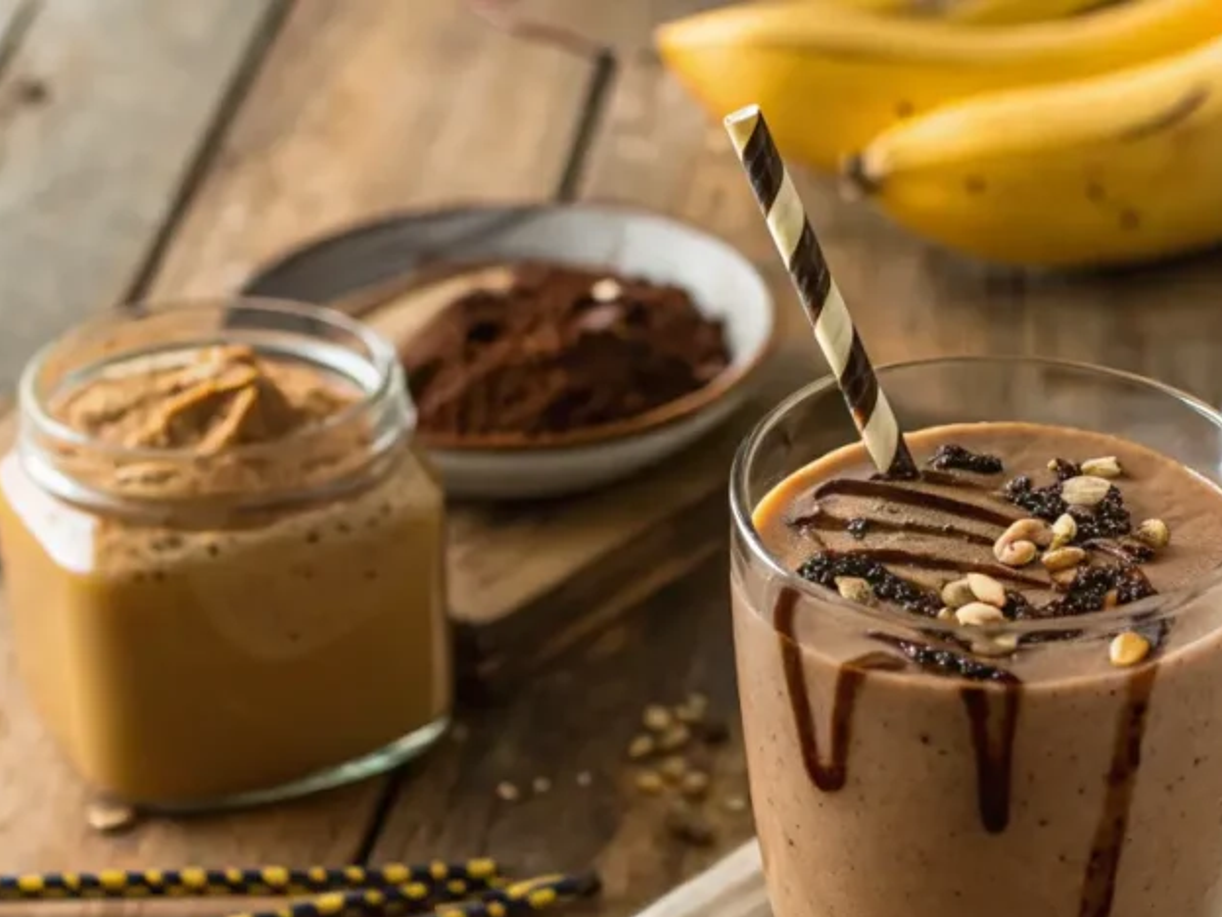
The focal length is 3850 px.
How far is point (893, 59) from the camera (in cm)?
93.7
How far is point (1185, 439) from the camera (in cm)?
64.2
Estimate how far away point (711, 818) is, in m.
0.74
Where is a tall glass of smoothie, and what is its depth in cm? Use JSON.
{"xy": [1001, 751], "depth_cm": 59.4}
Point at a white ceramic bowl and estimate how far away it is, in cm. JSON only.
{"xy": [561, 238], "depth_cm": 90.7}
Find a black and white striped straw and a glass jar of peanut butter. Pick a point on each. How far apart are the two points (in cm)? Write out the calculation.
Black and white striped straw: pixel (819, 290), depth ≈ 61.5 cm
Glass jar of peanut butter: pixel (226, 555), depth ≈ 71.9 cm
Offset across the image ≈ 11.9 cm
Depth offset = 71.9 − 61.5 = 10.4 cm
Straight-line distance = √(offset across the image² + depth offset²) = √(11.9² + 10.4²) = 15.8 cm
